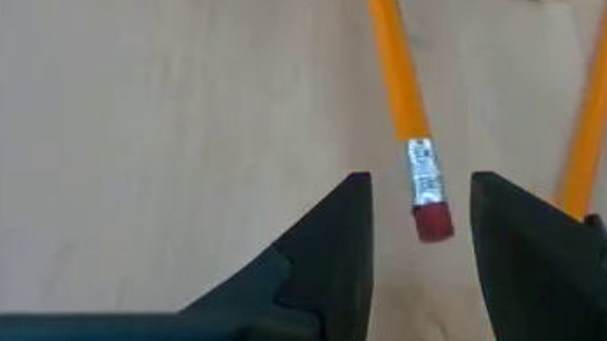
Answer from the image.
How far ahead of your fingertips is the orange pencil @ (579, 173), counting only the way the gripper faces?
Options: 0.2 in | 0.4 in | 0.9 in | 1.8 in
1.8 in

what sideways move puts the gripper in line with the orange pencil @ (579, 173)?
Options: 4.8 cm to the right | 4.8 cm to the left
4.8 cm to the right

